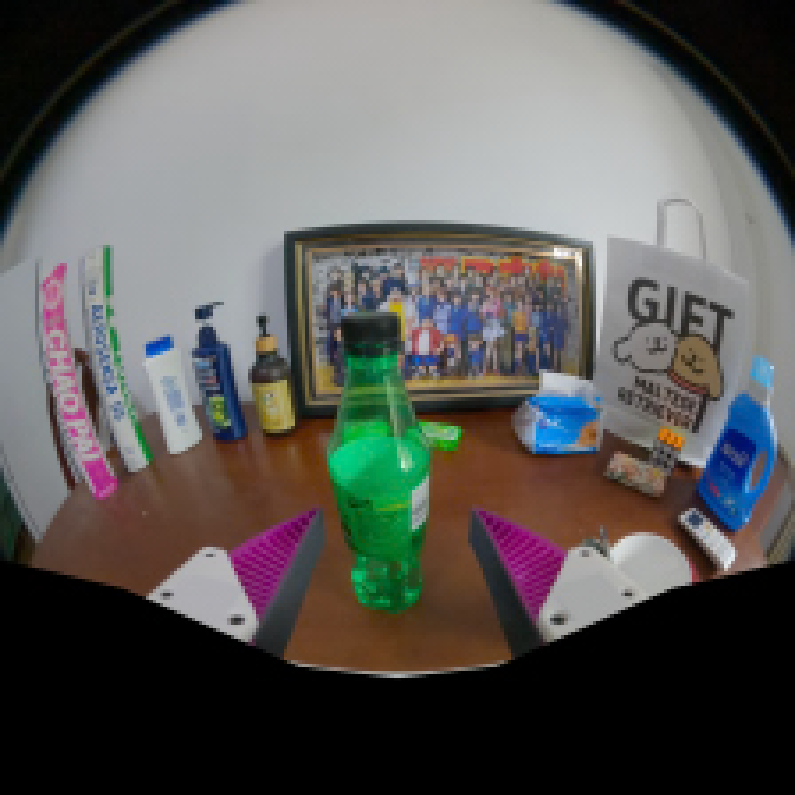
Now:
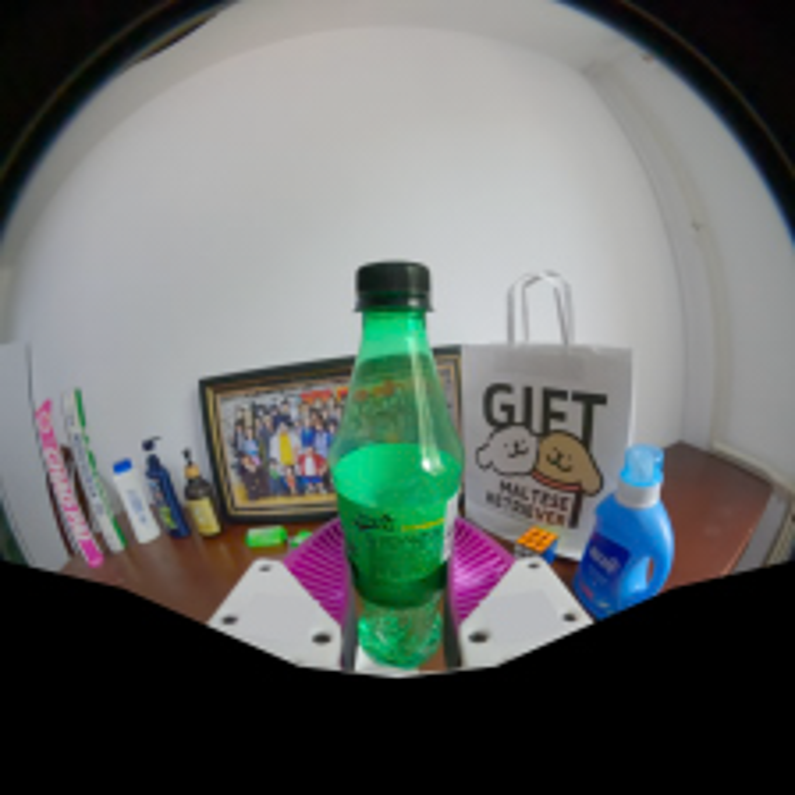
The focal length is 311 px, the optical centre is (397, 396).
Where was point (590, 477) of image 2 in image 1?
[716, 383]
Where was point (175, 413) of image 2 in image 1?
[236, 282]
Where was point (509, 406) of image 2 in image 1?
[653, 302]
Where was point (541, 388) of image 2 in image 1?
[683, 291]
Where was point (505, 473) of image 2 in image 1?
[642, 369]
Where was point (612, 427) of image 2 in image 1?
[734, 342]
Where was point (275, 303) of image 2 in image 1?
[390, 161]
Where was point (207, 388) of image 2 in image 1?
[295, 243]
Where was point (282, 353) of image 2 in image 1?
[394, 213]
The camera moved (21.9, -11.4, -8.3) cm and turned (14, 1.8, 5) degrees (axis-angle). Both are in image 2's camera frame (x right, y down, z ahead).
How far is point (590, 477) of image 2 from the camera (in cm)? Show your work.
Match in image 1: (716, 383)
Lens distortion: too large to triangulate
Depth by eye ≈ 37.8 cm
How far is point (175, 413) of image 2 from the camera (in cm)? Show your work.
Match in image 1: (236, 282)
Lens distortion: too large to triangulate
Depth by eye ≈ 66.6 cm
